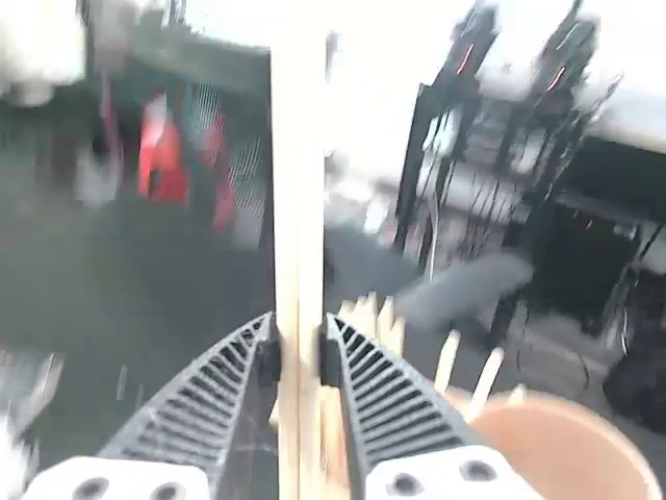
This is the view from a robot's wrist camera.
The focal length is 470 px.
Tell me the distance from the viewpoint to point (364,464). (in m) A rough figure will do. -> Around 0.08m.
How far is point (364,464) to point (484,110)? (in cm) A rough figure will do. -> Roughly 124cm in a straight line.
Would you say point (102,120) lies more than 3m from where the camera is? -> no
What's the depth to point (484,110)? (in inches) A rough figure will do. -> About 47in.
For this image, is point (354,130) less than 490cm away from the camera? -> yes
